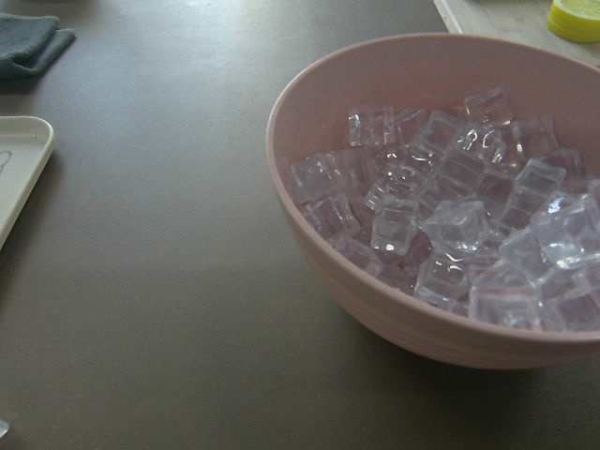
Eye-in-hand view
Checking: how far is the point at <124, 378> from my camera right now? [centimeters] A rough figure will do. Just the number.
22
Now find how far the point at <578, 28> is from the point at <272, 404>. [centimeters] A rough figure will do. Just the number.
44
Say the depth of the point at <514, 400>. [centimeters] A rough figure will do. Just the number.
22
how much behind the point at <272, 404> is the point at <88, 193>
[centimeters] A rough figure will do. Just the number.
9
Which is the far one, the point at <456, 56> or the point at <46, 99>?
point at <46, 99>
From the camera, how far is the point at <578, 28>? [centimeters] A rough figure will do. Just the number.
41
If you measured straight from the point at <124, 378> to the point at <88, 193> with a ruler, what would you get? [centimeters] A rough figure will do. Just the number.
14
